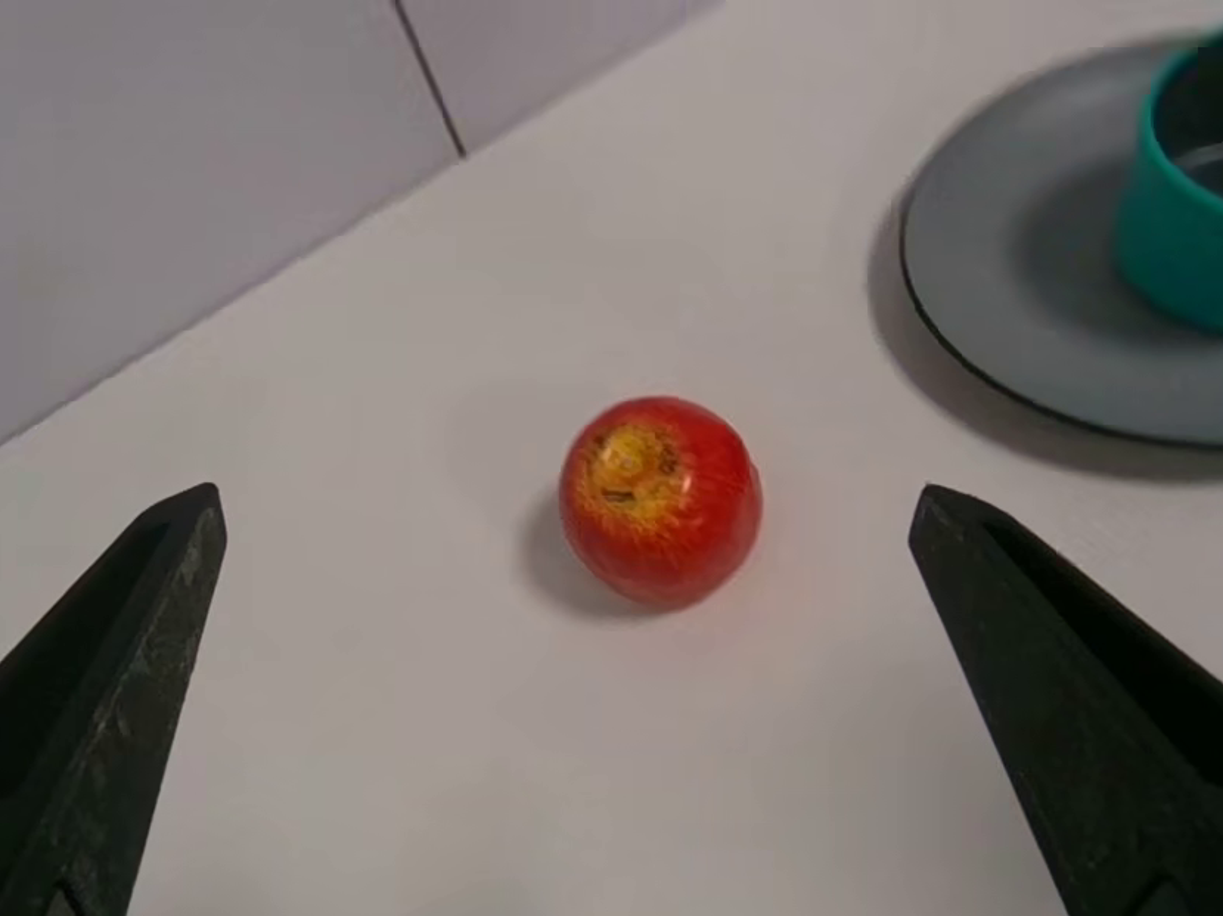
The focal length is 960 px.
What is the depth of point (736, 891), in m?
0.33
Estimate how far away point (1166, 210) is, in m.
0.34
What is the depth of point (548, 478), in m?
0.45
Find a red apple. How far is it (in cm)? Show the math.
Position in the image: (663, 503)
Opposite edges: (587, 425), (733, 571)
Apparent size = sqrt((733 - 587)^2 + (571 - 425)^2) = 206 px
True size ≈ 7.9 cm
Distance = focal length * true size / apparent size = 960 * 7.9 / 206 = 36.8 cm
